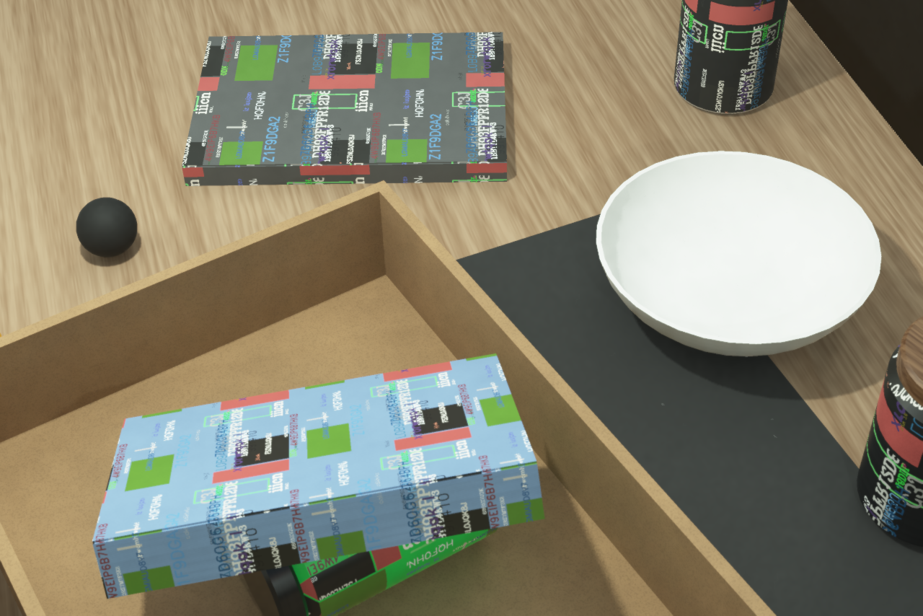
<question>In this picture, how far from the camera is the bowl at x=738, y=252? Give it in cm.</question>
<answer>About 96.7 centimetres</answer>
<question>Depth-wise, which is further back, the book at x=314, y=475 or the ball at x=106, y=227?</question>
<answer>The ball</answer>
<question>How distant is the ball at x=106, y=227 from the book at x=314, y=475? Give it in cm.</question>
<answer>About 34.1 centimetres</answer>
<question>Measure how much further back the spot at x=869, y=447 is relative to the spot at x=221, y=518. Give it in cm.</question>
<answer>About 14.0 centimetres</answer>
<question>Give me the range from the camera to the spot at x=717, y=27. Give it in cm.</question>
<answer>About 102.1 centimetres</answer>
